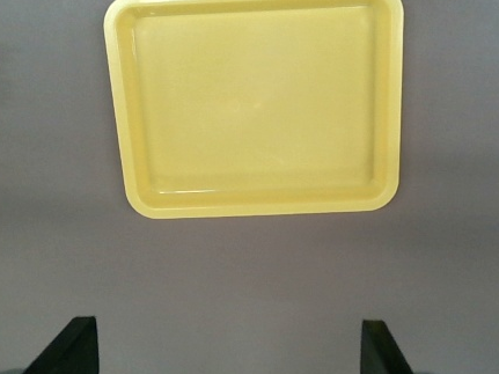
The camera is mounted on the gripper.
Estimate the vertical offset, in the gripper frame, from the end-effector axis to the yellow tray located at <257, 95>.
up 10.2 centimetres
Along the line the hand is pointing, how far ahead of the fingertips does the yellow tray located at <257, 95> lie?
39.3 centimetres
